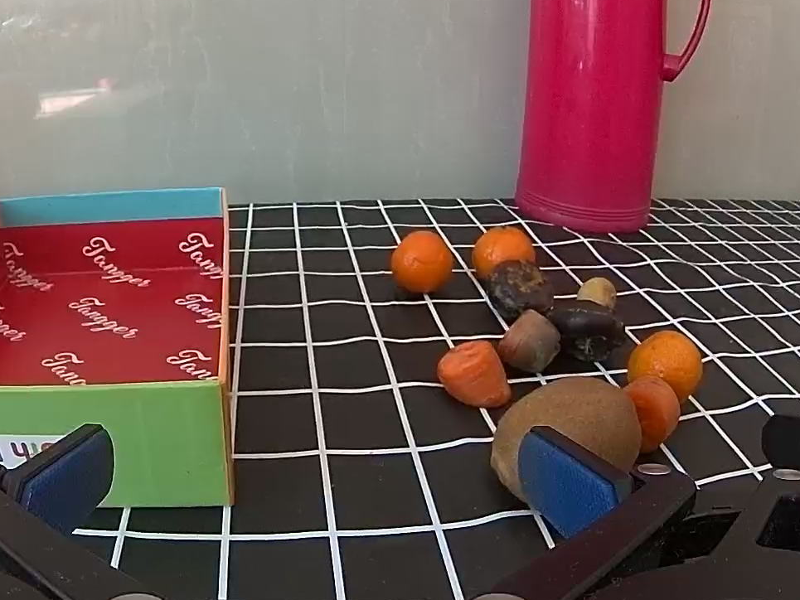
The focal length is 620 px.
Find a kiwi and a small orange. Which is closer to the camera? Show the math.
Kiwi: pixel (583, 406), depth: about 20.9 cm
Small orange: pixel (505, 242), depth: about 39.1 cm
Depths: 20.9 < 39.1
Closer to the camera: kiwi
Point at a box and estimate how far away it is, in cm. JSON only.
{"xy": [58, 312], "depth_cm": 35.8}
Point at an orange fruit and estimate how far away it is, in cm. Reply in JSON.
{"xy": [666, 354], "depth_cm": 25.9}
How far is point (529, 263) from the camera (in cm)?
37.1
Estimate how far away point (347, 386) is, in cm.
30.0
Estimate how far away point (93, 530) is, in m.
0.206
